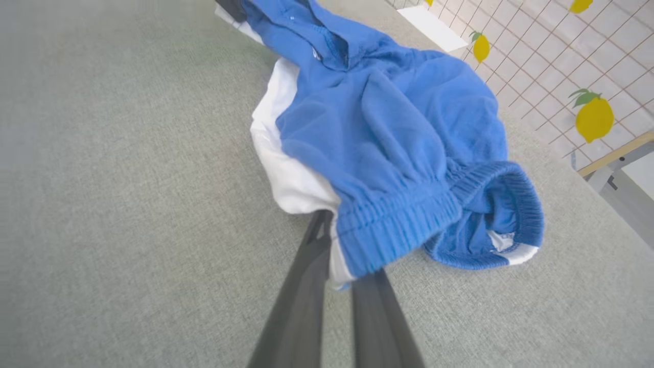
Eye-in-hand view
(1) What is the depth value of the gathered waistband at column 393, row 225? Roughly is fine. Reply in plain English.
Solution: 8 cm or so.
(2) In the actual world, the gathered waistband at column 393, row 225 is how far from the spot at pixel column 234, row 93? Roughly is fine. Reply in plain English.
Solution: Looks like 19 cm.
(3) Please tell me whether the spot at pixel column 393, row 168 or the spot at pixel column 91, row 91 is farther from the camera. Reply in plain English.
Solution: The spot at pixel column 91, row 91, by depth.
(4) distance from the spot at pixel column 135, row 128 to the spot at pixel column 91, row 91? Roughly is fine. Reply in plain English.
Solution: Best guess: 7 cm.
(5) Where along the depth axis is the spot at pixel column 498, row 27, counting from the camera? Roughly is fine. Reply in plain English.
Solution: Estimated at 64 cm.
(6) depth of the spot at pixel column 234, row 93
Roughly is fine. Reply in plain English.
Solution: Roughly 21 cm.
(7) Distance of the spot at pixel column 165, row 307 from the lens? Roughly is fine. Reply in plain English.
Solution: Looks like 14 cm.
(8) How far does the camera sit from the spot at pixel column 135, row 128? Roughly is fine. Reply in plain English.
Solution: Looks like 19 cm.
